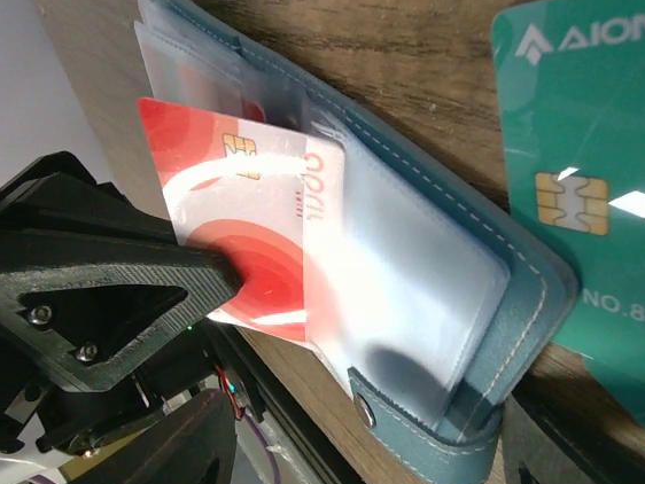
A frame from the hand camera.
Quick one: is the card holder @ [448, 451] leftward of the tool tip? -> no
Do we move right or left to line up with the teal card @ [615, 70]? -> right
